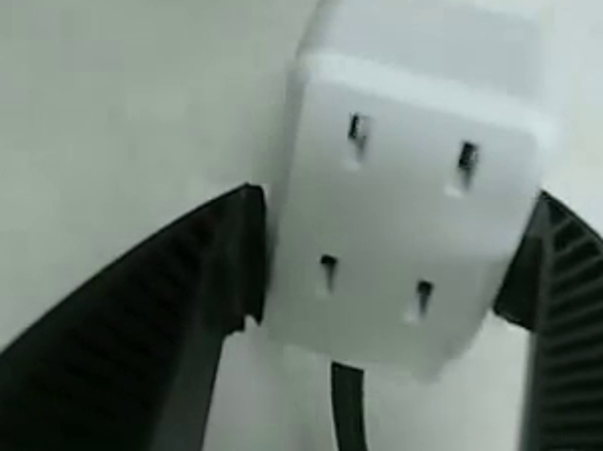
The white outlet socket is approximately 33mm in width.
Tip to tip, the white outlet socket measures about 54mm.
